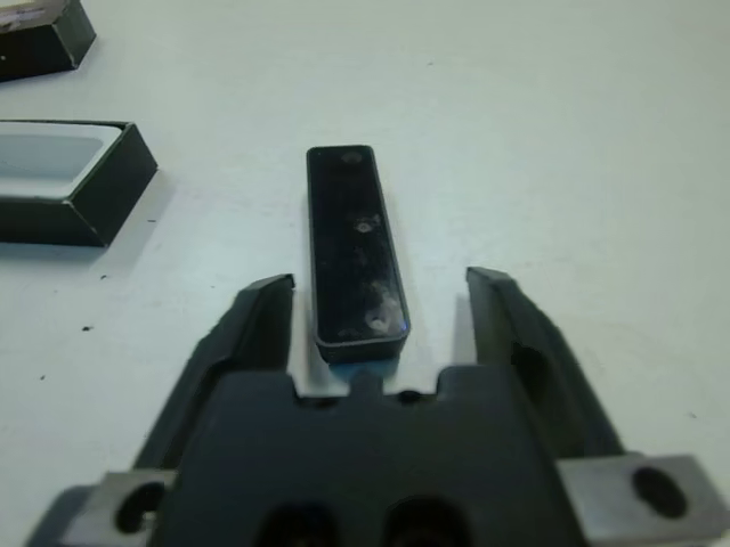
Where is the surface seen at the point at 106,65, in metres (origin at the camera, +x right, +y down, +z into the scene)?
(-0.168, -0.141, 0.204)

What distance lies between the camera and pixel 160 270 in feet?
0.387

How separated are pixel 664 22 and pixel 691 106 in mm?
173

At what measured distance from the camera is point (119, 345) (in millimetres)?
102

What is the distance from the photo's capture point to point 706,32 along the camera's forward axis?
0.291m

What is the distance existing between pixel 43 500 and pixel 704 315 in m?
0.207

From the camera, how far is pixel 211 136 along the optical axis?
6.47 inches

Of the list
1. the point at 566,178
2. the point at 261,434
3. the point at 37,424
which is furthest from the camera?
the point at 566,178

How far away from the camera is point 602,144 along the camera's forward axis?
17.5 centimetres

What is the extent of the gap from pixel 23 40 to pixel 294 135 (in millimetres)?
175

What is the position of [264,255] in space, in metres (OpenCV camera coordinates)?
(-0.041, -0.013, 0.124)

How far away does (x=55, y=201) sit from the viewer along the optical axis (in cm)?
10.6

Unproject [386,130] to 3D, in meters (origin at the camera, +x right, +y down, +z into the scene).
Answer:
(0.005, -0.083, 0.173)

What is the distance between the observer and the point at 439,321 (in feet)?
0.369

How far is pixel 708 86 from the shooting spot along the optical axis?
0.225 meters

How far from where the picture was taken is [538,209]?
14.5 centimetres

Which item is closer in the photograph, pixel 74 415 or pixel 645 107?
pixel 74 415

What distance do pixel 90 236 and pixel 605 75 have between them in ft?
0.984

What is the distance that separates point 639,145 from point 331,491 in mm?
221

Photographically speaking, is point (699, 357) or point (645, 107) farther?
point (645, 107)

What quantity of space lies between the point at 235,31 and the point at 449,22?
0.162m

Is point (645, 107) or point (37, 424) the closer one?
point (37, 424)

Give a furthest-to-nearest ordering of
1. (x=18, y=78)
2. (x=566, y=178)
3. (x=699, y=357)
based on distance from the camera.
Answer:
(x=18, y=78)
(x=566, y=178)
(x=699, y=357)
